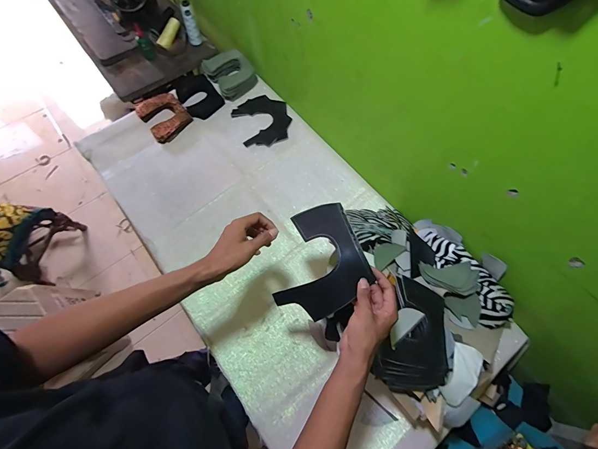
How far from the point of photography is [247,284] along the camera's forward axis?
0.78 metres

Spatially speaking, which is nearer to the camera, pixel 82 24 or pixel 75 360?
pixel 75 360

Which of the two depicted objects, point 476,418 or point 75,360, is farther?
point 476,418

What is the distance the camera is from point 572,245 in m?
0.51

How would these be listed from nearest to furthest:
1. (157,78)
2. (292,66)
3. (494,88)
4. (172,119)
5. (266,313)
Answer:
(494,88)
(266,313)
(292,66)
(172,119)
(157,78)

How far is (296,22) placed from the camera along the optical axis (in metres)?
0.71

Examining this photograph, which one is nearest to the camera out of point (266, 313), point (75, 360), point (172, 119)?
point (75, 360)

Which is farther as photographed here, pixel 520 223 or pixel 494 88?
pixel 520 223

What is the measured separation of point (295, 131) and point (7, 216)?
120.4 centimetres

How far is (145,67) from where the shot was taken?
1.06m

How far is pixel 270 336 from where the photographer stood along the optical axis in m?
0.74

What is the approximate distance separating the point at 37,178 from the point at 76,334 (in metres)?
1.80

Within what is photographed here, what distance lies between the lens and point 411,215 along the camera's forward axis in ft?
2.72

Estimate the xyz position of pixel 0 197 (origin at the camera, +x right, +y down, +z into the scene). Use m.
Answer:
(-1.612, -0.147, 1.600)

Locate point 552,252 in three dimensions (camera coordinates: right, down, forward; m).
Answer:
(0.449, 0.049, 0.552)

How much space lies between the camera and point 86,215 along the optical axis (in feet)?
5.26

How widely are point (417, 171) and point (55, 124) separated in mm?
2177

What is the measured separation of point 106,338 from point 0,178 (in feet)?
6.27

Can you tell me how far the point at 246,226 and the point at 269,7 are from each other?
2.103ft

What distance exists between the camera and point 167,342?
4.391ft

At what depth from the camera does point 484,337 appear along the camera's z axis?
673 mm

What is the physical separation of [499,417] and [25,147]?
2.51m

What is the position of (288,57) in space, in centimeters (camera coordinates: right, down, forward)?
(-3.1, -47.4, 83.9)
